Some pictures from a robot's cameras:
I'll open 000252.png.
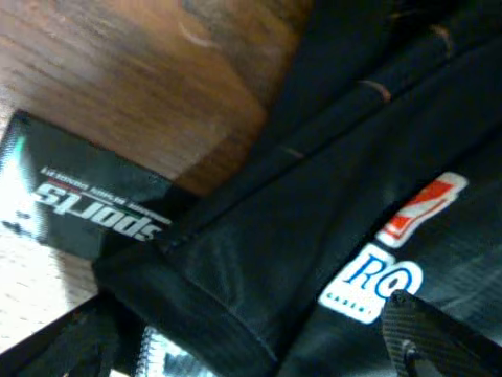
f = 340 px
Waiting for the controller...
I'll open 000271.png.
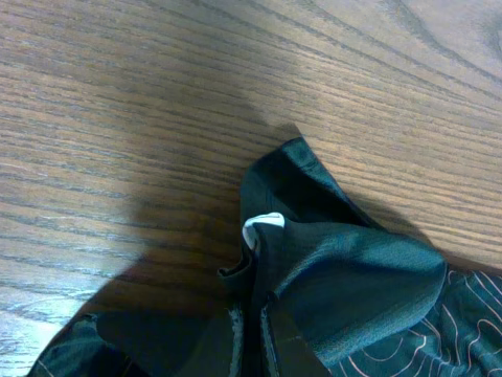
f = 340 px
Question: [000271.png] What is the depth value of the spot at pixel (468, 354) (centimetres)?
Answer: 24.1 cm

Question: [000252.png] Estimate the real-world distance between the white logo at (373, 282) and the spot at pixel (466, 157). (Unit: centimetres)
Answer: 4.4 cm

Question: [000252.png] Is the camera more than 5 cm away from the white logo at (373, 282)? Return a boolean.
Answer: true

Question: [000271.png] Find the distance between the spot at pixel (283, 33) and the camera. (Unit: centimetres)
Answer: 21.3 cm

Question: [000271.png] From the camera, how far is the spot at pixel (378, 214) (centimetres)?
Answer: 23.0 cm

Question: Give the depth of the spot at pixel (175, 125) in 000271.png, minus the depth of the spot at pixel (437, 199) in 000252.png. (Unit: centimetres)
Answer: 9.9 cm

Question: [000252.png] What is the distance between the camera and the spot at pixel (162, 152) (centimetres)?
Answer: 8.1 cm

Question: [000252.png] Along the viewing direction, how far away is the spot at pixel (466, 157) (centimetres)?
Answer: 9.1 cm

